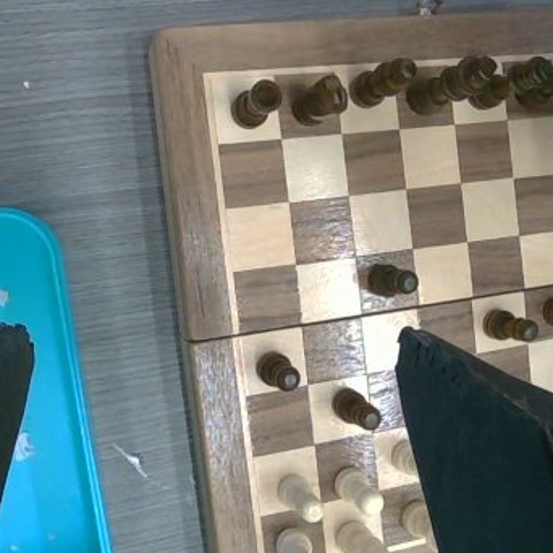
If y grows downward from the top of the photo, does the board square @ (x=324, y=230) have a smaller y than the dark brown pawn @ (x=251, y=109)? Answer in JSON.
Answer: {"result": "no"}
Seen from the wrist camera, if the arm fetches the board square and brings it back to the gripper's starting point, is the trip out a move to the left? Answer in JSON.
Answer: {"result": "no"}
